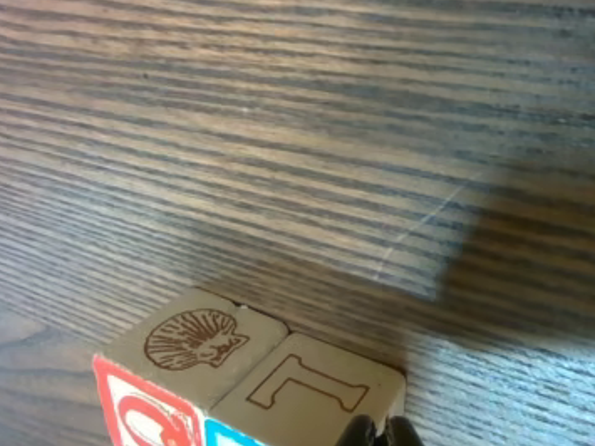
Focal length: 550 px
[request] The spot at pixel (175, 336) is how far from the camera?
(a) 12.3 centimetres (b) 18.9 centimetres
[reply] a
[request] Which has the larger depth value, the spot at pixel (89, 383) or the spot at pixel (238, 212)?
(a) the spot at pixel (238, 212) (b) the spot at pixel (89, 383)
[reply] b
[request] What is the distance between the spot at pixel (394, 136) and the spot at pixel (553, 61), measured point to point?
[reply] 2.9 centimetres.
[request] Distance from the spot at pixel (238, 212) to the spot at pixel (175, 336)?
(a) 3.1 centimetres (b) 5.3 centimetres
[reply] a
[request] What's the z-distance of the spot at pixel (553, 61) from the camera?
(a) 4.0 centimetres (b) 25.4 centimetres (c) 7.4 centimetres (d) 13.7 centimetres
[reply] c
